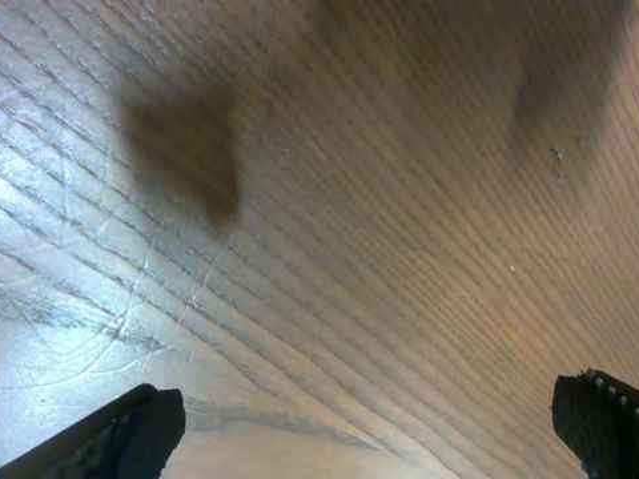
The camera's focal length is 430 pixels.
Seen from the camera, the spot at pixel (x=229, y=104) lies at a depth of 118 millimeters.
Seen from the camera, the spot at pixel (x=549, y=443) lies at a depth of 230 millimeters.
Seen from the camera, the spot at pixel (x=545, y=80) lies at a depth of 137 millimeters.
